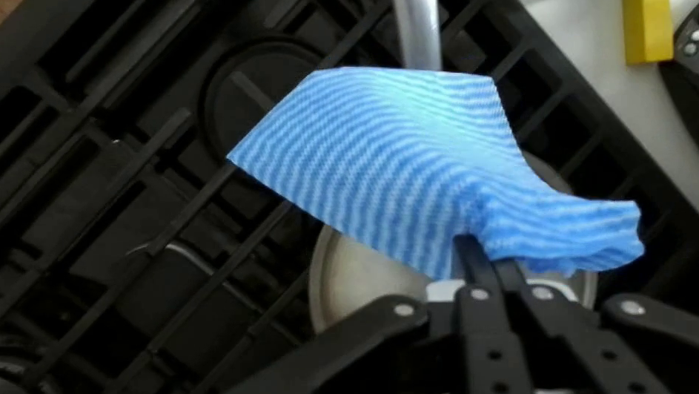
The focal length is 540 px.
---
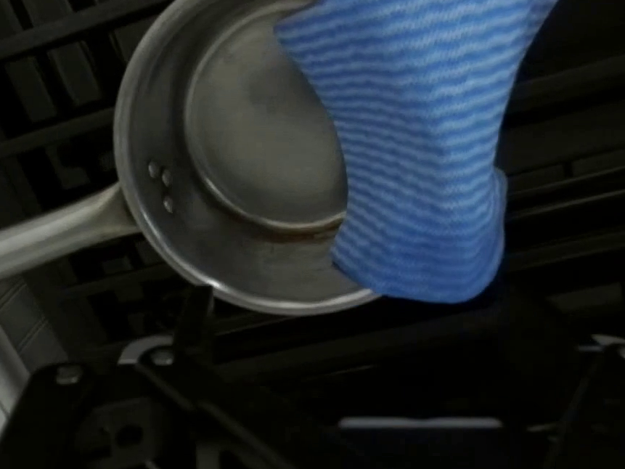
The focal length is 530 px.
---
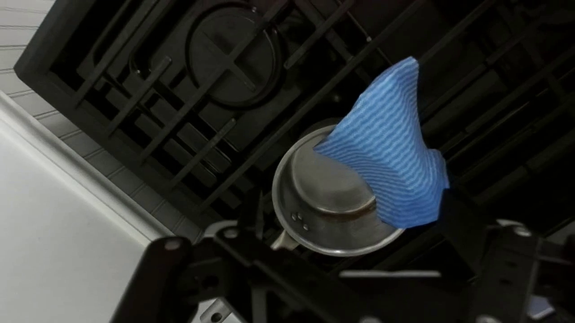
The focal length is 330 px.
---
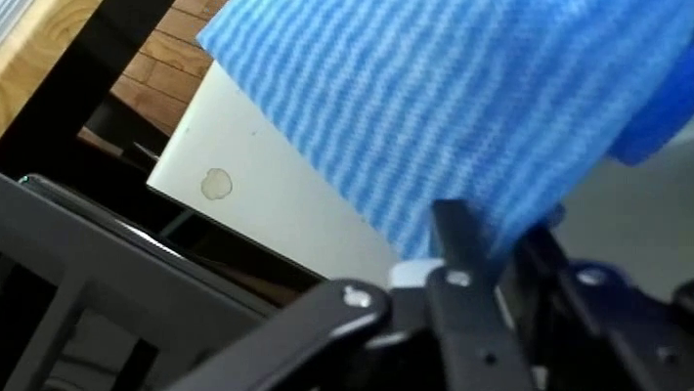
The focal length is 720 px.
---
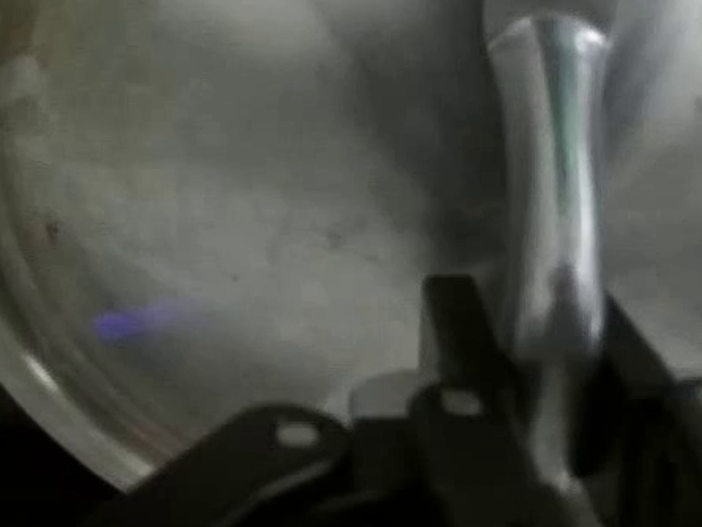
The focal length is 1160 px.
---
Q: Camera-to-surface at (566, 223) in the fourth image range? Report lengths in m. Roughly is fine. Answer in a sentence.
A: I'd say 0.23 m.
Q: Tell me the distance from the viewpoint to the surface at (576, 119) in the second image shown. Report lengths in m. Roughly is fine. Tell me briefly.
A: Maybe 0.32 m.
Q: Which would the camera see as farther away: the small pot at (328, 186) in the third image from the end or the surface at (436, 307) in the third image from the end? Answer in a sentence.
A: The small pot at (328, 186) in the third image from the end is further away.
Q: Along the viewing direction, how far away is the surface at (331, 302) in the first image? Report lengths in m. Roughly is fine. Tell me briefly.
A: Depth: 0.35 m.
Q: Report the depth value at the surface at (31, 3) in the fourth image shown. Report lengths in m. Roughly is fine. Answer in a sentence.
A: The depth is 0.42 m.
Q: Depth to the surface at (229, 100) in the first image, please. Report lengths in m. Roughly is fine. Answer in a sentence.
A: I'd say 0.45 m.
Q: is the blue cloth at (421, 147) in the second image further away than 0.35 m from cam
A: No
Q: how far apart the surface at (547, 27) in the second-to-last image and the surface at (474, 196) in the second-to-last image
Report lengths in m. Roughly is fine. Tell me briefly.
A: Approximately 0.04 m.
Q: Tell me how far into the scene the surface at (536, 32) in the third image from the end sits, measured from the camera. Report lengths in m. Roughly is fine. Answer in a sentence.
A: That's 0.36 m.
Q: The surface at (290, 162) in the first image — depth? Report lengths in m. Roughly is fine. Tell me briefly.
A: 0.20 m.
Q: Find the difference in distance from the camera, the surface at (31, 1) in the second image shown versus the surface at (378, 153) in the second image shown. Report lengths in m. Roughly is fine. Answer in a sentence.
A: The surface at (31, 1) in the second image shown is 0.06 m farther back.
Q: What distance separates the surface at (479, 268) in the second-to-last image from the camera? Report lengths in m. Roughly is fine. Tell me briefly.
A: 0.13 m, roughly.
